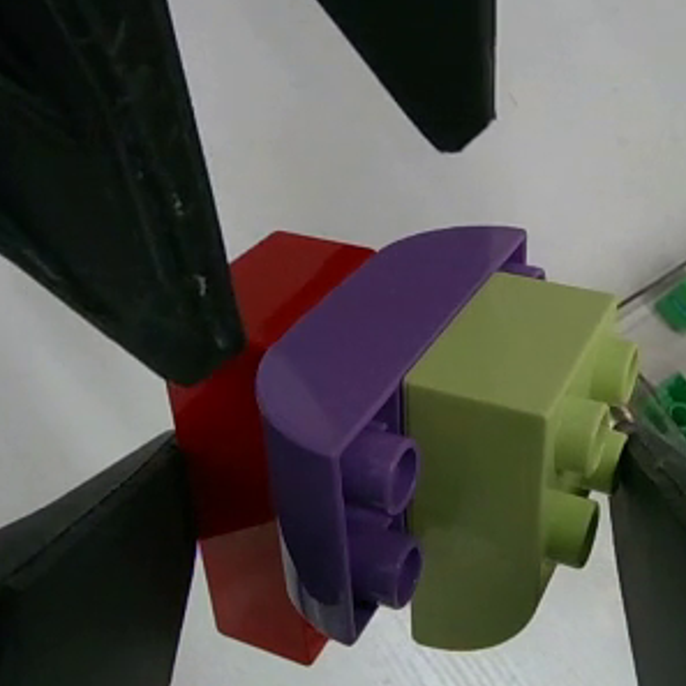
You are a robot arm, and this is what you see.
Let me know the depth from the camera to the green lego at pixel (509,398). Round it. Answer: About 11 centimetres.
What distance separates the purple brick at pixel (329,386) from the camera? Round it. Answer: About 11 centimetres.
